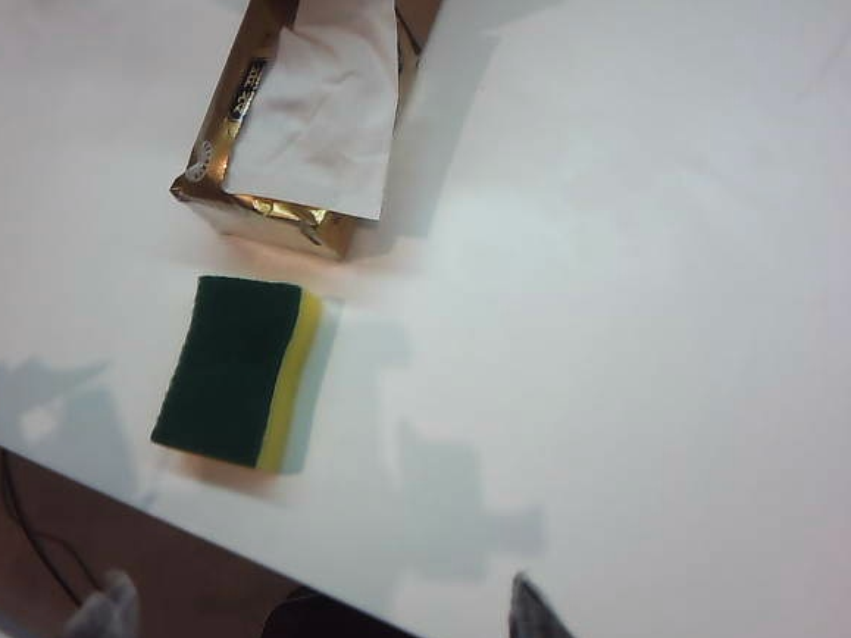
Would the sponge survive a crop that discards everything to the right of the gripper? Yes
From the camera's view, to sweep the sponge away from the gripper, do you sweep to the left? Yes
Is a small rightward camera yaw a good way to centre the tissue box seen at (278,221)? No
